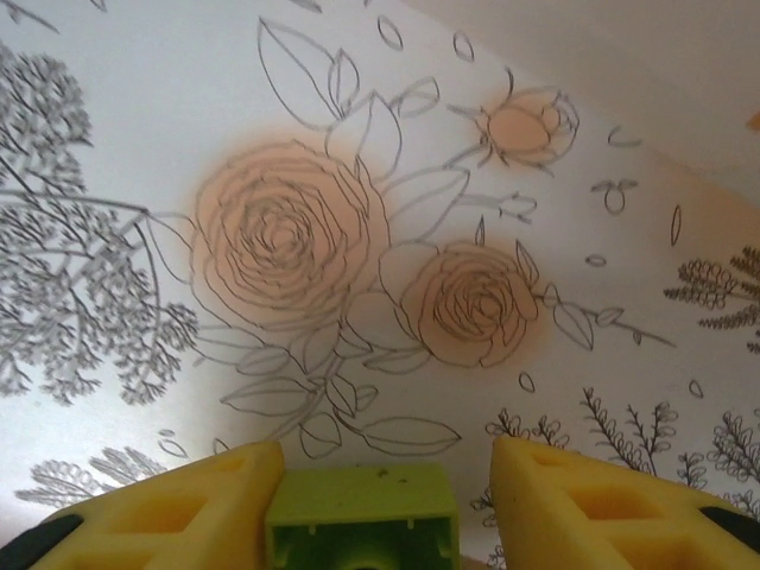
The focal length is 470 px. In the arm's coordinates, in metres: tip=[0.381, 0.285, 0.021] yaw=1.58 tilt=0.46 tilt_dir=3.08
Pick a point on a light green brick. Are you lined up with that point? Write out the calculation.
Light green brick: at (363, 513)
Spot straight below the gripper: (389, 461)
Gap right in the picture ≈ -0.005 m
Gap up in the picture ≈ -0.002 m
Picture right, in the arm's axes = (cos(yaw), sin(yaw)) = (cos(1.58), sin(1.58)) = (-0.009, 1.000)
Picture up, in the arm's axes = (-sin(yaw), cos(yaw)) = (-1.000, -0.009)
Move = gap right * picture right + gap up * picture up = -0.005 * (-0.009, 1.000) + (-0.002) * (-1.000, -0.009) = (0.002, -0.005) m
New position = tip + move = (0.381, 0.285) + (0.002, -0.005) = (0.383, 0.280) m
Length of the move = sqrt(0.002^2 + (-0.005)^2) = 0.005 m
Lined up (within 0.02 m)? 0.005 < 0.02, so yes
